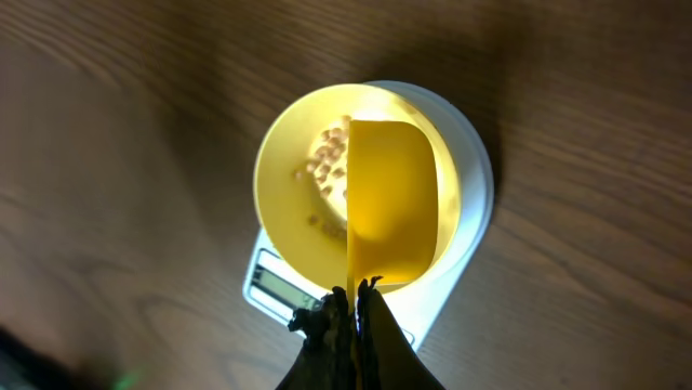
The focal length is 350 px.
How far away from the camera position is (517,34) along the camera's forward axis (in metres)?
0.226

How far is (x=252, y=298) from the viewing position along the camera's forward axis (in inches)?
12.30

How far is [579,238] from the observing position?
0.233 meters

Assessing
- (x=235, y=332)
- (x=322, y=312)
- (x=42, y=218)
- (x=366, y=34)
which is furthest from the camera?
(x=42, y=218)

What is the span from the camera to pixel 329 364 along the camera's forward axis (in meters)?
0.064

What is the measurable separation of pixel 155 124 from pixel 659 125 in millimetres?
393

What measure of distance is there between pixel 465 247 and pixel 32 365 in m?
0.572

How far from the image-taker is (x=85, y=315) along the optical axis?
16.44 inches

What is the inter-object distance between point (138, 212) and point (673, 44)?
446 mm

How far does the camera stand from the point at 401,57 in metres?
0.252

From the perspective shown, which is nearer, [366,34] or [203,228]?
[366,34]

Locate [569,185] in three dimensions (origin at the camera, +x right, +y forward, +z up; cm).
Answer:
(15.0, 23.0, 0.5)

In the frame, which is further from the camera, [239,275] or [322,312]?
[239,275]

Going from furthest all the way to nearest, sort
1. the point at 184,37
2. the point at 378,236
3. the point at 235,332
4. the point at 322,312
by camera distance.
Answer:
1. the point at 235,332
2. the point at 184,37
3. the point at 378,236
4. the point at 322,312

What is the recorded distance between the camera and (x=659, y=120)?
0.209 metres

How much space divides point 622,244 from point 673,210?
3.3cm

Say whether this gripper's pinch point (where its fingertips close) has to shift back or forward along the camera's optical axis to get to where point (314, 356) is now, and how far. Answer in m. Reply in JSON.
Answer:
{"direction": "back", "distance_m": 0.028}

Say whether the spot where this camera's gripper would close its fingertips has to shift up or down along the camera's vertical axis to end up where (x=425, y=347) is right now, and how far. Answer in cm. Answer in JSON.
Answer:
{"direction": "down", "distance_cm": 8.9}

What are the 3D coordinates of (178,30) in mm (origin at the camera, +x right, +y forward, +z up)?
(-146, 311, 145)

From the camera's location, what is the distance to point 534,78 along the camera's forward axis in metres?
0.227

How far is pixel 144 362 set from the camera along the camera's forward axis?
1.299 feet

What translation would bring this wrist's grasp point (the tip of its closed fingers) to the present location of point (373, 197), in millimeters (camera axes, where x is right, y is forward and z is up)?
(10, 15, 33)

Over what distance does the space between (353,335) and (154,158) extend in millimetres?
334

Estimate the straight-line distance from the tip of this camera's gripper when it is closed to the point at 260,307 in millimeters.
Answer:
238

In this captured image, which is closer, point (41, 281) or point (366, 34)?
point (366, 34)

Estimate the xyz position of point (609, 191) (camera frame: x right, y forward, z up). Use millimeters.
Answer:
(171, 223, 1)

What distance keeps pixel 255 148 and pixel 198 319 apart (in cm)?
19.0
